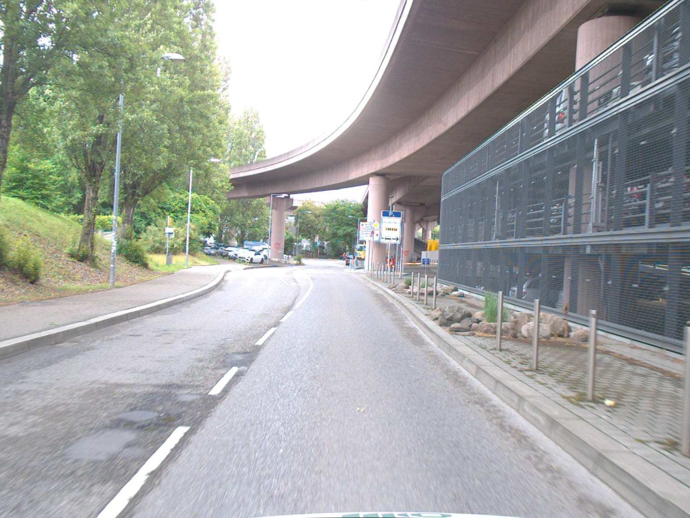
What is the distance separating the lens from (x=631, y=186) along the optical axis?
13.7m

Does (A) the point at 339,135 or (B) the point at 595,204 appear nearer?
(B) the point at 595,204

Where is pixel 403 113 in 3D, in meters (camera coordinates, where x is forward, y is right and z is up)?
(49.01, 4.16, 9.75)

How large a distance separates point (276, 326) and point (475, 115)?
911 inches

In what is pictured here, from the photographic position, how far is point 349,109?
56805 millimetres

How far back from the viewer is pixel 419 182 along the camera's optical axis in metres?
76.9

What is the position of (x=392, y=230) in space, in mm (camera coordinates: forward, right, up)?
(46741, 3192, 1822)

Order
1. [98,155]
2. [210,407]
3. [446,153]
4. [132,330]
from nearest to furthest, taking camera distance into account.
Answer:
[210,407], [132,330], [98,155], [446,153]

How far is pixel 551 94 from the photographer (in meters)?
19.4

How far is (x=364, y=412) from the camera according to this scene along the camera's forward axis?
23.0 ft

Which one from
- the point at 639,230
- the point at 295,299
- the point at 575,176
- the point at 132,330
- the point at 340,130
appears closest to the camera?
the point at 639,230

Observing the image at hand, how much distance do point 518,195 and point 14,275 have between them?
1583 centimetres

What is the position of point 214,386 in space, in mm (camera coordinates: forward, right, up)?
(8243, -1530, -1436)

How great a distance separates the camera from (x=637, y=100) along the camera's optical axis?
1358cm

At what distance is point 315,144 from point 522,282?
54.2m

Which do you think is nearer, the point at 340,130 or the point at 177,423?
the point at 177,423

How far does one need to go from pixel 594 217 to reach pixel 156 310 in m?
11.0

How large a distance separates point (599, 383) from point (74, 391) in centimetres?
607

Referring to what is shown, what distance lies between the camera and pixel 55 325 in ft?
41.9

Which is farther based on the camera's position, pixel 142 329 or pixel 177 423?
pixel 142 329

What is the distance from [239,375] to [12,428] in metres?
3.37

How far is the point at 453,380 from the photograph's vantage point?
357 inches

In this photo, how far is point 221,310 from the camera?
19527mm
